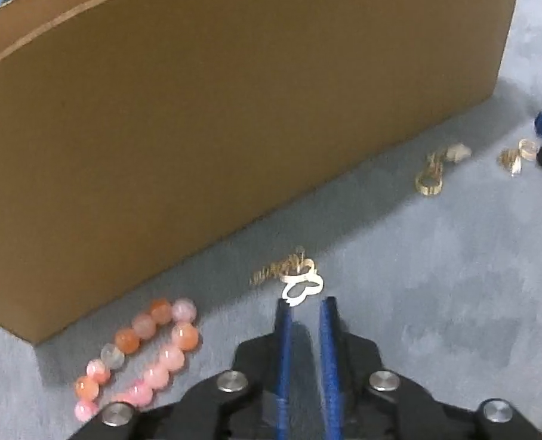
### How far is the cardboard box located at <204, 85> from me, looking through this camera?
Looks like 0.102 m.

